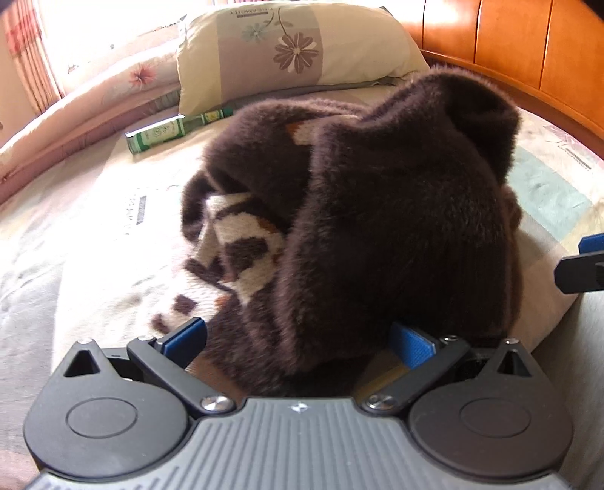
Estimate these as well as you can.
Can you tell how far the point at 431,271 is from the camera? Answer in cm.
Approx. 11.7 centimetres.
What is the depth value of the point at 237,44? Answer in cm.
Approx. 48.4 centimetres.
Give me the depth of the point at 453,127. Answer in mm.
Approx. 130 millimetres.
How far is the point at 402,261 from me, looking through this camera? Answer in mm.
Approx. 117 millimetres.
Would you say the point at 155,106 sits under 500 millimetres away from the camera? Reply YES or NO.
NO.
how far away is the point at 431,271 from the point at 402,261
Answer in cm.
Approx. 1.5 centimetres.
